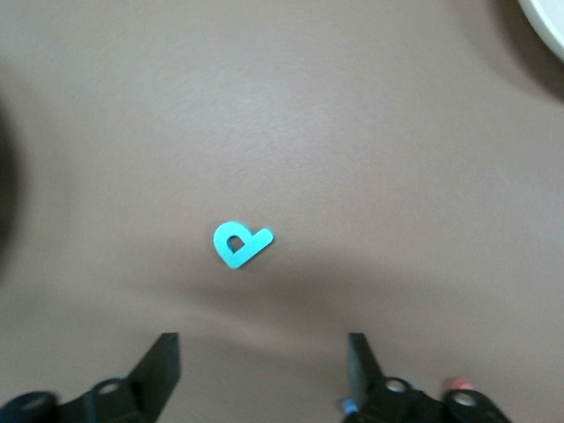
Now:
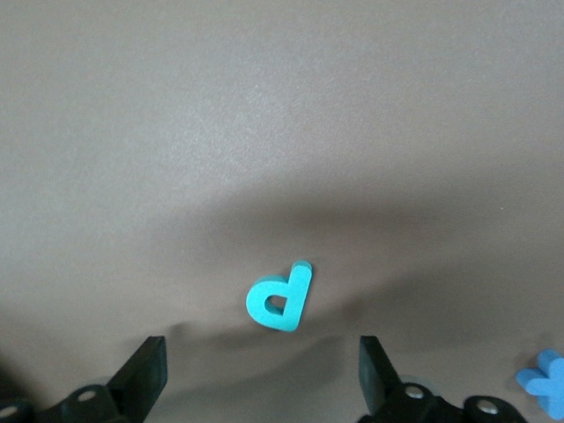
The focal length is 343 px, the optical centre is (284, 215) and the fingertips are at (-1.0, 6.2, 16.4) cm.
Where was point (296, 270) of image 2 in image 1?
[264, 231]
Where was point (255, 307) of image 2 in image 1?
[219, 236]
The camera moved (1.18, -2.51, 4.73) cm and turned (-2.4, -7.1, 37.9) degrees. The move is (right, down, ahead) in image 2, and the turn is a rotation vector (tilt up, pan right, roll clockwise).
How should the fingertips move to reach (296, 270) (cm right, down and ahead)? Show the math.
Match in image 1: (264, 231)
Lens distortion: small
With the camera's turn undone = (264, 231) rotated by (2.4, 7.1, -37.9) degrees = (313, 213)
Parallax in y = 213 - 270 = -57 px
Pixels from centre = 213 - 215 = -2 px
Depth = (focal length * move down - pixels from centre * move ahead) / parallax = (343 * (-2.51) - (-2) * 4.73) / (-57) = (-860.93 - (-9.46)) / (-57) = -851.47 / (-57) = 14.9 cm
Right of the camera = (x - centre x) * depth / focal length = (296 - 284) * 14.9 / 343 = 0.5 cm
Down from the camera = (y - centre y) * depth / focal length = (270 - 215) * 14.9 / 343 = 2.4 cm
Offset = (right, down, depth) - fingertips = (0.5, 2.4, 14.9) - (-1.0, 6.2, 16.4) = (1.5, -3.8, -1.5) cm
If I closed now, would that point be between the fingertips? no
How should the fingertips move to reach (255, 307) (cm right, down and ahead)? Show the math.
Match in image 1: (219, 236)
Lens distortion: small
With the camera's turn undone = (219, 236) rotated by (2.4, 7.1, -37.9) degrees = (281, 244)
Parallax in y = 244 - 307 = -63 px
Pixels from centre = 244 - 215 = 29 px
Depth = (focal length * move down - pixels from centre * move ahead) / parallax = (343 * (-2.51) - 29 * 4.73) / (-63) = (-860.93 - 137.17) / (-63) = -998.1 / (-63) = 15.8 cm
Right of the camera = (x - centre x) * depth / focal length = (255 - 284) * 15.8 / 343 = -1.3 cm
Down from the camera = (y - centre y) * depth / focal length = (307 - 215) * 15.8 / 343 = 4.2 cm
Offset = (right, down, depth) - fingertips = (-1.3, 4.2, 15.8) - (-1.0, 6.2, 16.4) = (-0.3, -2.0, -0.6) cm
If I closed now, would that point be between the fingertips? no
